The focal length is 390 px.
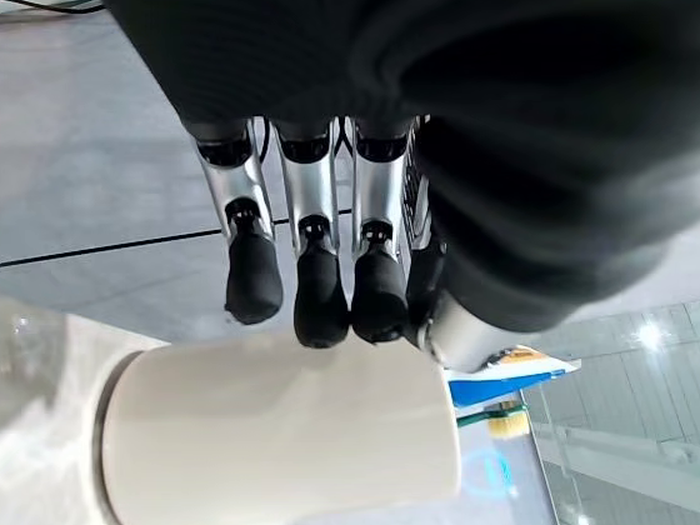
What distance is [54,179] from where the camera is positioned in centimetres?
51.1

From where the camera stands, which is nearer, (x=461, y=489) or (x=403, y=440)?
(x=403, y=440)

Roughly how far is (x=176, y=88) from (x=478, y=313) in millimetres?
75

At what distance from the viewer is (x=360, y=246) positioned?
0.137m

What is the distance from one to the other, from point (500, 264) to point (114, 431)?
156 mm

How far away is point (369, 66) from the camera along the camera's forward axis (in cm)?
6.1

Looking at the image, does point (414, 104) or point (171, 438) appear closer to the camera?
point (414, 104)

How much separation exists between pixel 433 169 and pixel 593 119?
0.086 ft

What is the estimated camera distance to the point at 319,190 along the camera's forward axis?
135 millimetres

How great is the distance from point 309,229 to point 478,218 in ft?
0.269

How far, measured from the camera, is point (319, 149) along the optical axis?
0.412 ft

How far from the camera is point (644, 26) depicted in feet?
0.137

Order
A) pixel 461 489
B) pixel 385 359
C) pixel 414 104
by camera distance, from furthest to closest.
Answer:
pixel 461 489, pixel 385 359, pixel 414 104

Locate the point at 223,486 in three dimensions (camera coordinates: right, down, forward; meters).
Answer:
(-0.048, 0.085, 0.144)

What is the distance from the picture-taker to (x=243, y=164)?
12.3 cm

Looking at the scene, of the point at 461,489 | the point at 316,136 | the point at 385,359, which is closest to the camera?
the point at 316,136

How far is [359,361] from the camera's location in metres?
0.155

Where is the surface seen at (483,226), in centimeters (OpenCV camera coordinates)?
(2.2, -0.6, 6.6)

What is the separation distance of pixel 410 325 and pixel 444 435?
0.183ft

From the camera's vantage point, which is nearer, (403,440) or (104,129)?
(403,440)

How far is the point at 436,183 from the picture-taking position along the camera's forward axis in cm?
7.0

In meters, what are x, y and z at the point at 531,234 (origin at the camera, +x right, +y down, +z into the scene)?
(0.028, -0.004, 0.061)

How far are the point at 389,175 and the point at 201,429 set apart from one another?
0.117 meters
